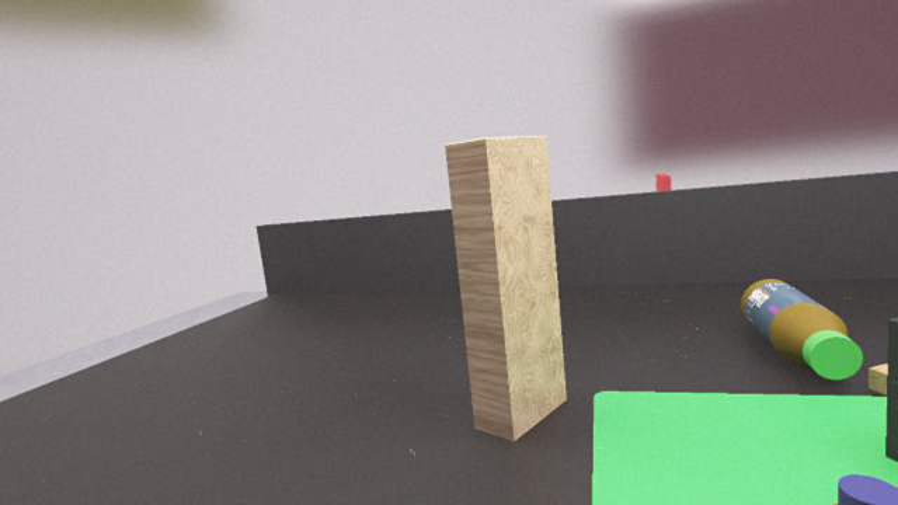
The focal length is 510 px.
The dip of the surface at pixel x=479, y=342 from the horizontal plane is 90°.
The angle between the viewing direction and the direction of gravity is 81°.
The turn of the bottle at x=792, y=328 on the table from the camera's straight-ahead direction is 17°.
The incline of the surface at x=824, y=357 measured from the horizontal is 90°.
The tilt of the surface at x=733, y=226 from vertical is 0°.
